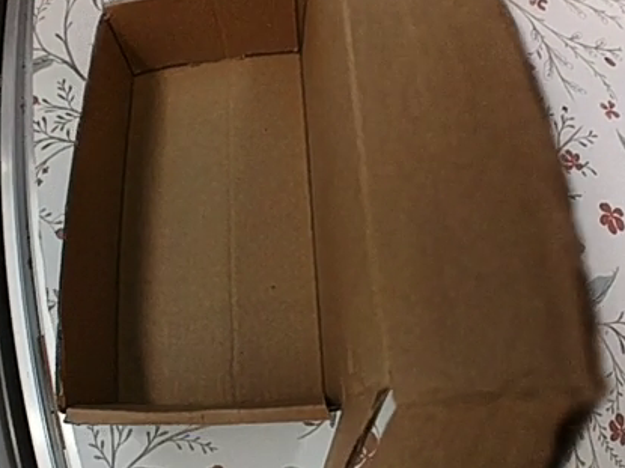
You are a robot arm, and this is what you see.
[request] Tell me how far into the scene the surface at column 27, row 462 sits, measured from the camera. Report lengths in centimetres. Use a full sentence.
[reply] The surface at column 27, row 462 appears at a camera distance of 19.8 cm.
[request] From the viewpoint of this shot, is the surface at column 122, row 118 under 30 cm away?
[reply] Yes
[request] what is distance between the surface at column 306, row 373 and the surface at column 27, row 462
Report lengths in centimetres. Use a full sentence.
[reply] From the surface at column 306, row 373 to the surface at column 27, row 462 it is 14.1 cm.
